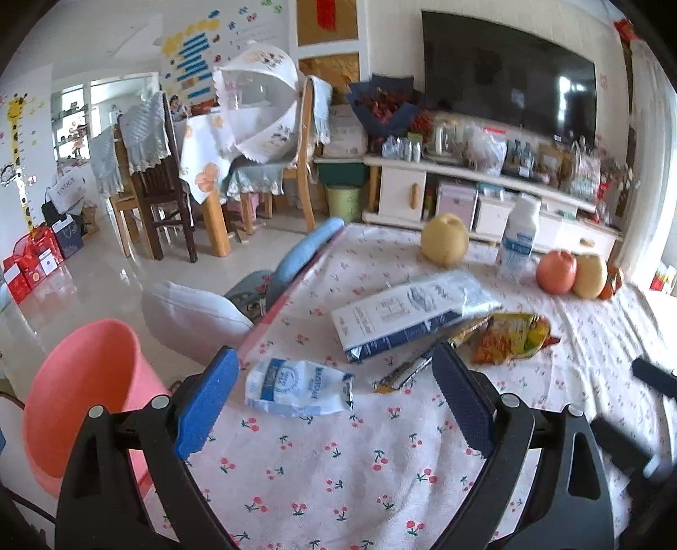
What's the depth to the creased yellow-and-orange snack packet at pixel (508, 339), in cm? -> 21.4 cm
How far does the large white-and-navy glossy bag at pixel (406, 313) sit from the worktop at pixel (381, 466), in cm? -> 14.4 cm
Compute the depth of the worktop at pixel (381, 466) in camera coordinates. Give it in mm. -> 158 mm
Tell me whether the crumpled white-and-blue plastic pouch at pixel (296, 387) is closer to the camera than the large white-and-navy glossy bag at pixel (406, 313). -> Yes
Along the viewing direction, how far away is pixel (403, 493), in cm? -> 13.6 cm
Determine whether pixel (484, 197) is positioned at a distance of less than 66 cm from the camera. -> No
